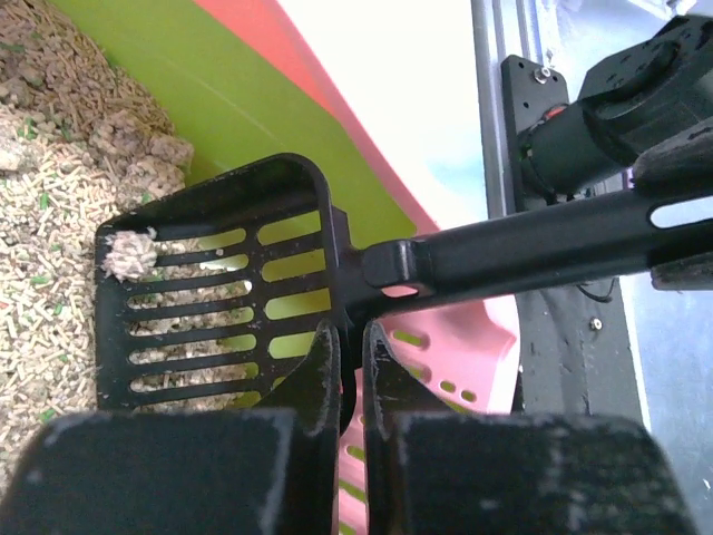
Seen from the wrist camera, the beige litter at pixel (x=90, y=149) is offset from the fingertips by 12.5 cm to the left.
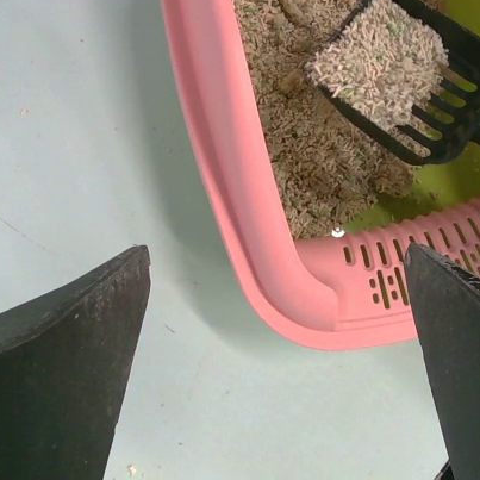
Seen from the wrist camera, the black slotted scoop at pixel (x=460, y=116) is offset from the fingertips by 12.0 cm to the right.
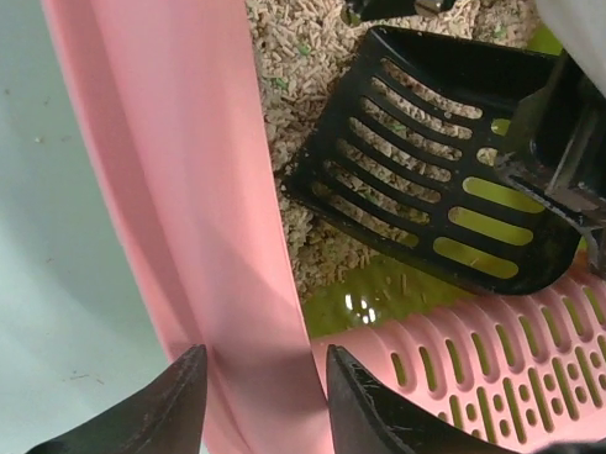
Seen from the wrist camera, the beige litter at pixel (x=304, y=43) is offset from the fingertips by 1.7 cm to the right.
